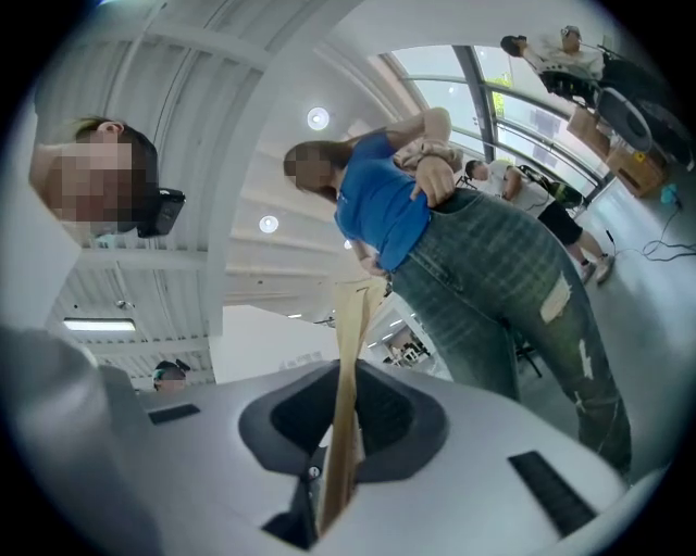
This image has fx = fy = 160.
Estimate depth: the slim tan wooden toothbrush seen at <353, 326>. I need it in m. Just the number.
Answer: 0.11
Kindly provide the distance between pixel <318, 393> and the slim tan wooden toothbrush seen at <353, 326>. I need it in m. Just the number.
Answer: 0.05
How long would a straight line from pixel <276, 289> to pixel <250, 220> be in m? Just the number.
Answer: 3.76
